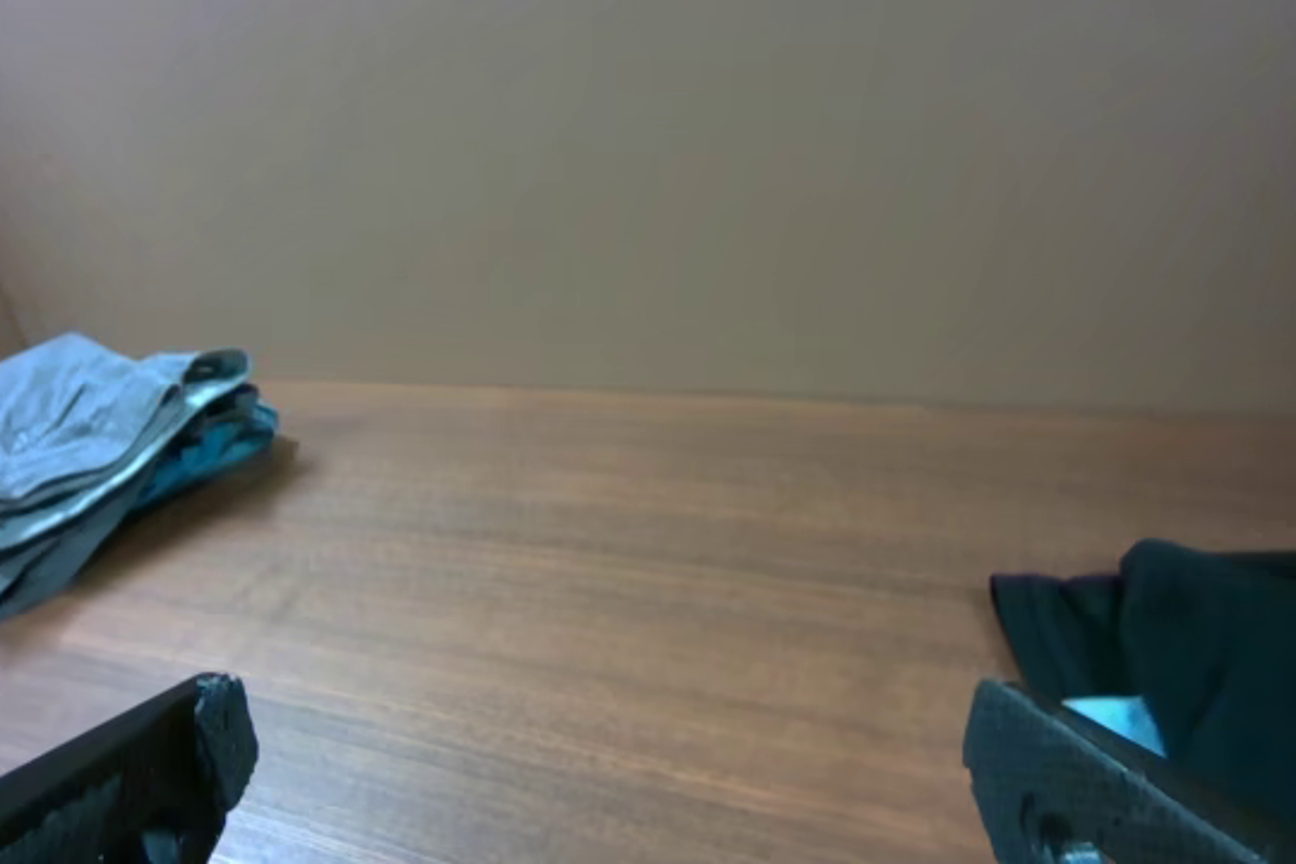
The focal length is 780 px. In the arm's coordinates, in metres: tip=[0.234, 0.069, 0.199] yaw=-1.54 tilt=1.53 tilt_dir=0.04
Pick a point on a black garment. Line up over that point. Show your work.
Black garment: pixel (1218, 627)
Where the gripper would land: below the image
Gap right in the image ≈ 0.247 m
Gap up in the image ≈ 0.196 m
Image right, in the arm's axes = (cos(yaw), sin(yaw)) = (cos(-1.54), sin(-1.54)) = (0.031, -1.000)
Image up, in the arm's axes = (-sin(yaw), cos(yaw)) = (1.000, 0.031)
Move = gap right × image right + gap up × image up = 0.247 × (0.031, -1.000) + 0.196 × (1.000, 0.031) = (0.204, -0.241) m
Target = tip + move = (0.234, 0.069) + (0.204, -0.241) = (0.438, -0.172) m
Distance to move = √(0.204² + (-0.241)²) = 0.316 m
Already lined up (within 0.02 m)? 0.316 ≥ 0.02, so no
